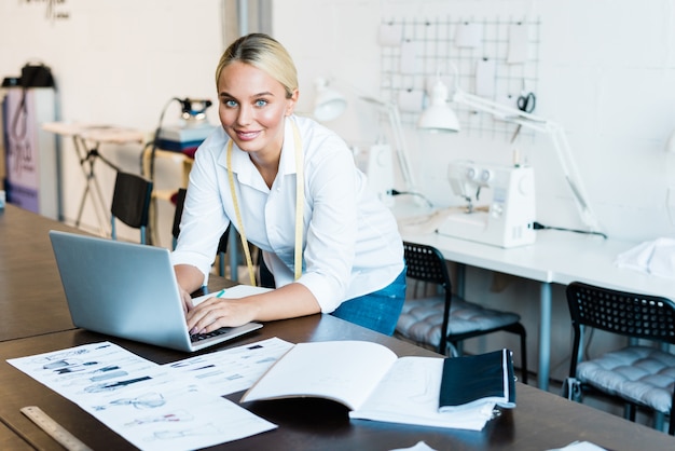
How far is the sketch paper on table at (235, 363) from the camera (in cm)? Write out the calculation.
Edge pixels: (164, 369), (285, 340)
Physical size ≈ 22.4 cm
Apparent size = sqrt((285 - 164)^2 + (369 - 340)^2) = 124 px
Focal length ≈ 900 px
Depth = focal length * physical size / apparent size = 900 * 22.4 / 124 = 162.6 cm
